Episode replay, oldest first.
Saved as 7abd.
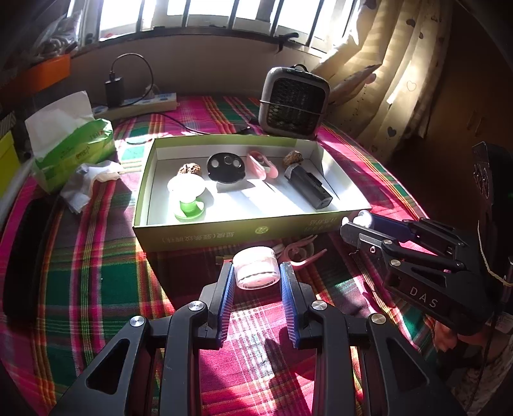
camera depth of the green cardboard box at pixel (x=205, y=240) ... 158 mm
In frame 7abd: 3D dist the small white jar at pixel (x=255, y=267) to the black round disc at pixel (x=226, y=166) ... 150 mm
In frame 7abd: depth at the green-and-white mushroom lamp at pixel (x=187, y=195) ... 171 mm
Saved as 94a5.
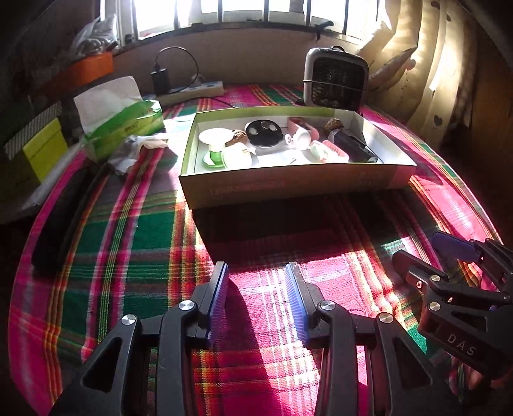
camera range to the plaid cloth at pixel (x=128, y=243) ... 141 mm
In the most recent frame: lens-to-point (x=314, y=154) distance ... 213 mm
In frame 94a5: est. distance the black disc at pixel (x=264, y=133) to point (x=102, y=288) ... 230 mm
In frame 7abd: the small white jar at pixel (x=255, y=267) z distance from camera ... 109 mm
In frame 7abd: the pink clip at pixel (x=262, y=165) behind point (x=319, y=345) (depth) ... 188 mm
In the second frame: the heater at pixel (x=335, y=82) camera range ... 267 mm
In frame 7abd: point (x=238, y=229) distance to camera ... 159 mm
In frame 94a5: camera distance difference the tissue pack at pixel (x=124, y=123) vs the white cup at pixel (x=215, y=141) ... 57 mm
